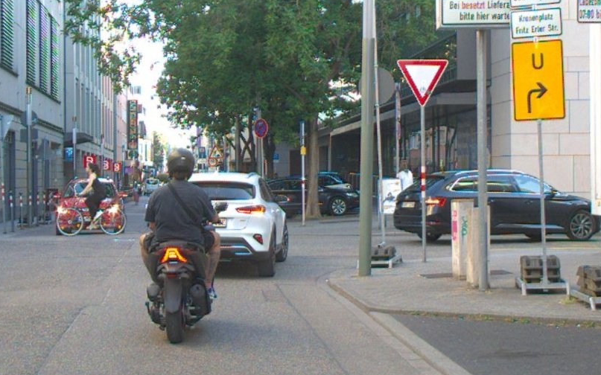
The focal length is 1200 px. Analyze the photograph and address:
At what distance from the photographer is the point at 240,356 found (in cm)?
1016

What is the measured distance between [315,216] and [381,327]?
2716 centimetres

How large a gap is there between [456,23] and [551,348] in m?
4.89

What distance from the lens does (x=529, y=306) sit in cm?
1339

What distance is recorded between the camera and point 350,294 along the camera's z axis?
50.9ft

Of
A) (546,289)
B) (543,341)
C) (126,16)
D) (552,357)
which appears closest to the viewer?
(552,357)

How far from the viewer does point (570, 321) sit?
12.0 meters

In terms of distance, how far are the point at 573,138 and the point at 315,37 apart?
28.6 ft

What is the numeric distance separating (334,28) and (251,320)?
2258cm

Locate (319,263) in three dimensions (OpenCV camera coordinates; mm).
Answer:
(317, 1224, 20245)

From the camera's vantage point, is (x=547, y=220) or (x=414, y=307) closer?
(x=414, y=307)

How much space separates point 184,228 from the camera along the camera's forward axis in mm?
11085

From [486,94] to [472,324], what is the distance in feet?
96.5

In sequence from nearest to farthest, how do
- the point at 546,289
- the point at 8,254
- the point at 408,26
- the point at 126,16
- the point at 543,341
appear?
the point at 543,341 → the point at 546,289 → the point at 8,254 → the point at 126,16 → the point at 408,26

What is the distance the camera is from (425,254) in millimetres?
22323

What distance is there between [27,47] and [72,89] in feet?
73.6

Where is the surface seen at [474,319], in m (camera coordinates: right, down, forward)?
(1.79, 1.30, 12.48)

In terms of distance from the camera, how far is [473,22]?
14.2m

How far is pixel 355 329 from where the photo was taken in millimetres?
12111

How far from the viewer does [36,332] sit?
11.4 m

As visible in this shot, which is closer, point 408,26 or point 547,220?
point 547,220

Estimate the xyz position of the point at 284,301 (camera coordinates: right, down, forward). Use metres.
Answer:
(-0.20, 1.33, 14.70)

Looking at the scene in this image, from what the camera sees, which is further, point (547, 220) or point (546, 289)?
point (547, 220)
